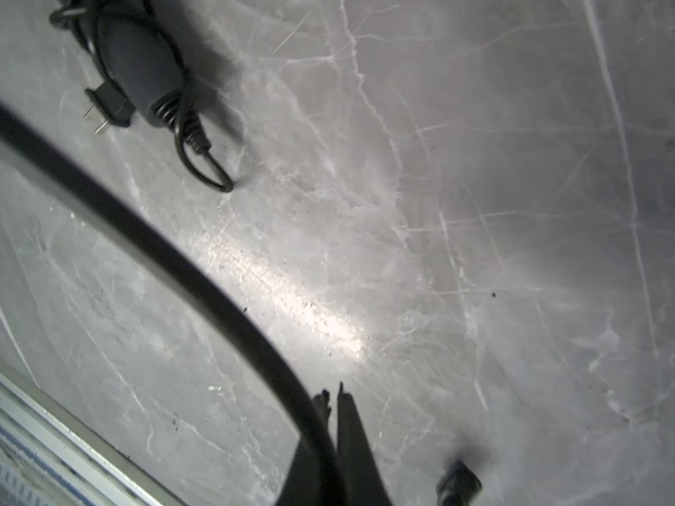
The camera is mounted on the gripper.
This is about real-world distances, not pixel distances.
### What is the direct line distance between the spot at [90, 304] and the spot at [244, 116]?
Around 20.9 cm.

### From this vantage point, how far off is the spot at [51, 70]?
Around 20.8 cm.

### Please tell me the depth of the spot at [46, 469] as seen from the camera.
Around 29.7 cm.

